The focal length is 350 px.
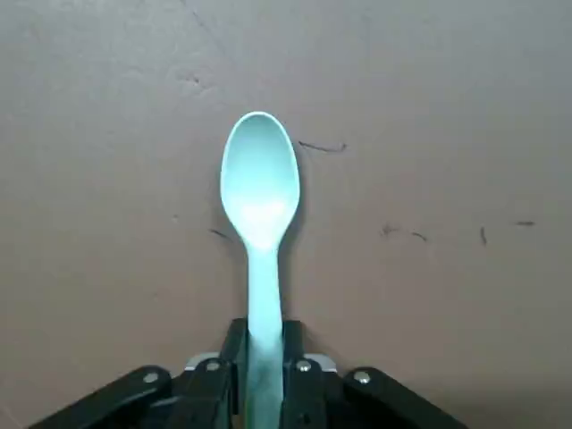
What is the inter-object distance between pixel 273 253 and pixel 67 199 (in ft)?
0.315

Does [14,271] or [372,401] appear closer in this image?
[372,401]

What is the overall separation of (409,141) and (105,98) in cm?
13.5

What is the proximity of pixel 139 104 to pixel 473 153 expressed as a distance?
0.148m

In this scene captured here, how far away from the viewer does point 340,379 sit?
10.9 centimetres

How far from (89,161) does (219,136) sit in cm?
5.9

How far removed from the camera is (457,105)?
149 millimetres

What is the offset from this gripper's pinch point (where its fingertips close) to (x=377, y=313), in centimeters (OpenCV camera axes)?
(4.9, -1.1, 0.0)

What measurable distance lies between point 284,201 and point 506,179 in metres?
0.098

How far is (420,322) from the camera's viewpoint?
0.510 ft

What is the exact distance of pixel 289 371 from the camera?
10.7 centimetres

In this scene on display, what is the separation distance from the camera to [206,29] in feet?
0.488

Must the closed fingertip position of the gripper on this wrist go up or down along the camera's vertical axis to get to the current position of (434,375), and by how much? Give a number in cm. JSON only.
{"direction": "down", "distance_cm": 1.9}

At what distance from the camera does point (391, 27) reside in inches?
5.80

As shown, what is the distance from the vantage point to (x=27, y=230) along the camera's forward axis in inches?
6.15

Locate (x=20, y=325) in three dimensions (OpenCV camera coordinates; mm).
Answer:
(-124, 51, 159)

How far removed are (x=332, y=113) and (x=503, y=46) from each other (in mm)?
78

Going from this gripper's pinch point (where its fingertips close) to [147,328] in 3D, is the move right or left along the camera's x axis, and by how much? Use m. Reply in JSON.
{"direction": "left", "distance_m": 0.056}

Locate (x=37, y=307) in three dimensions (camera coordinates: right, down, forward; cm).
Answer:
(-11.5, 4.2, 15.8)

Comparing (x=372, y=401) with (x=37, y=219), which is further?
(x=37, y=219)

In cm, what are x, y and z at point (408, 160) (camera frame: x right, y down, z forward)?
(5.3, -2.4, 15.1)

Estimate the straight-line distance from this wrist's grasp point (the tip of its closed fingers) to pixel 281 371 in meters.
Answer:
0.022

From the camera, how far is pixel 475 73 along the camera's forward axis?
148 millimetres

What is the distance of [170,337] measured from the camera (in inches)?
6.23
